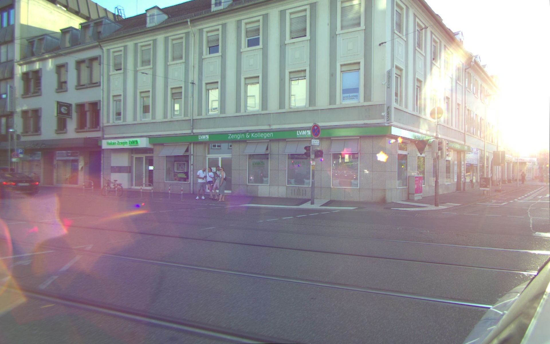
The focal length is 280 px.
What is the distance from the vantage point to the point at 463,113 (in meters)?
23.9

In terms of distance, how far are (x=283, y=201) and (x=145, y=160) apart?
45.0 ft

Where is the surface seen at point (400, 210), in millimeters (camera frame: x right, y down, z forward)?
(5352, 1660, 11785)

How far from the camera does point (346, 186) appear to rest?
1492 cm

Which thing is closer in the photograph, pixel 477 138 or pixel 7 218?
pixel 7 218

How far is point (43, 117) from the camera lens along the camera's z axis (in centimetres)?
2529

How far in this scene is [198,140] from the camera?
18.1 meters

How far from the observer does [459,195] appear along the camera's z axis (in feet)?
61.8

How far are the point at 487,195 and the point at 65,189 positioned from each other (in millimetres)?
30429

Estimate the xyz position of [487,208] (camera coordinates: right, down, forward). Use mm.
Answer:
(9550, 1708, 12583)

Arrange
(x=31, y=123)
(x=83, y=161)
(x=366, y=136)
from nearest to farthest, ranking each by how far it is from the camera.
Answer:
(x=366, y=136) → (x=83, y=161) → (x=31, y=123)

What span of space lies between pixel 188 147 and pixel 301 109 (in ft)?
26.1

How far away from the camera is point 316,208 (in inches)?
476

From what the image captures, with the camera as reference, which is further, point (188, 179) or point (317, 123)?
point (188, 179)

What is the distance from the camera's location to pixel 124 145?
2029cm

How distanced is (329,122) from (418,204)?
5.91 m

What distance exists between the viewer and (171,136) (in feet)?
62.2

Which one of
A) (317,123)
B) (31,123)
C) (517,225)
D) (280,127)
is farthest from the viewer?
(31,123)

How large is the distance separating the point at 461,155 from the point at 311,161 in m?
17.5

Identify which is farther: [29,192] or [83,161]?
[83,161]

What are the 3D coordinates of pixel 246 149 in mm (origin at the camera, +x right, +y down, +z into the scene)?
(-1475, -1105, 16717)

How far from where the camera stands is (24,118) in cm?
2665

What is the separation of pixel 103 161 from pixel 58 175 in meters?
3.66
